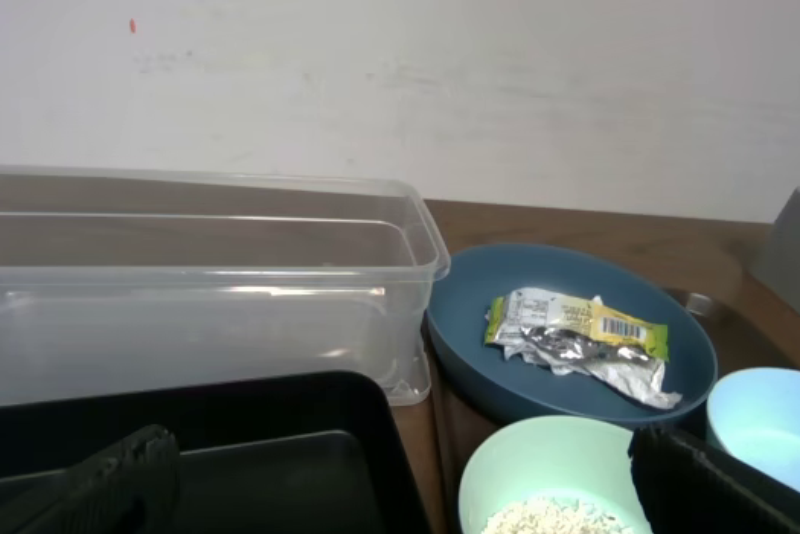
Prompt: Do I correct left or right to get aligned with the mint-green bowl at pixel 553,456?
a: right
b: left
Response: a

Prompt: How distant is the black tray at pixel 296,475 from the gripper fingertips?
a: 42 cm
b: 29 cm
c: 61 cm
d: 20 cm
Response: d

Prompt: How far ahead, along the approach direction, is the mint-green bowl from the gripper fingers?
a: 6 cm
b: 25 cm
c: 12 cm
d: 49 cm
Response: c

Prompt: In the gripper frame, how far must I translate up or down so I'm aligned with the mint-green bowl?
a: down by 13 cm
b: up by 13 cm
Response: a

